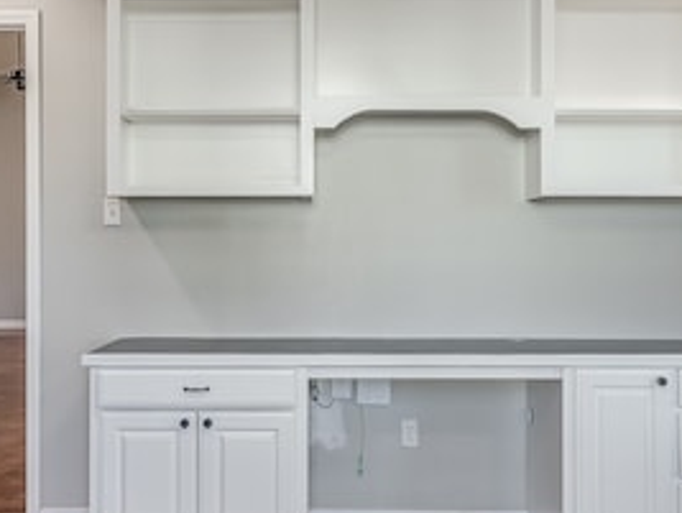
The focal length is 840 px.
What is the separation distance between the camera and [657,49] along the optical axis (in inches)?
133

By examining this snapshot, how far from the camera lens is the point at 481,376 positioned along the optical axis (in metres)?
2.95

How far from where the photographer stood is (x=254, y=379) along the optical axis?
2939mm

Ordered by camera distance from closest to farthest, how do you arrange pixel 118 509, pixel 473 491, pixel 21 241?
pixel 118 509 < pixel 473 491 < pixel 21 241

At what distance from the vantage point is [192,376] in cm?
293

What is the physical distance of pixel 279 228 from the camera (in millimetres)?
3400

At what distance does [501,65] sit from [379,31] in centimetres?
49

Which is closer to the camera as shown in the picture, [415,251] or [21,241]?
[415,251]

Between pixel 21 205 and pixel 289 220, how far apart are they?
7.73 metres

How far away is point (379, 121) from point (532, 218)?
73 centimetres

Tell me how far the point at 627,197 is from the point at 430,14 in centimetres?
105

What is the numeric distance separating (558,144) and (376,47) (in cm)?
80

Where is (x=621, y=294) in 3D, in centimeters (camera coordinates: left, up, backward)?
(-113, -15, -344)

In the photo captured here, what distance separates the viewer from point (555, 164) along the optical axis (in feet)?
10.6

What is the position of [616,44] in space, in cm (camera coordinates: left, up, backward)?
(-109, 84, -336)

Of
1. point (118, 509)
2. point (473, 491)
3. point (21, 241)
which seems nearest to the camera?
point (118, 509)

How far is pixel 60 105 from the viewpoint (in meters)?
3.38

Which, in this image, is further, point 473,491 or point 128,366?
point 473,491

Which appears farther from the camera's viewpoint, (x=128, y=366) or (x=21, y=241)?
(x=21, y=241)

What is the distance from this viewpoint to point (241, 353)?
2.99m

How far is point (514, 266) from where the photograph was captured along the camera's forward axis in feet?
11.2

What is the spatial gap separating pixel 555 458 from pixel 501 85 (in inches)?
55.1

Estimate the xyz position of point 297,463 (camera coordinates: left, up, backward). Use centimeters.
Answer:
(15, -72, -293)
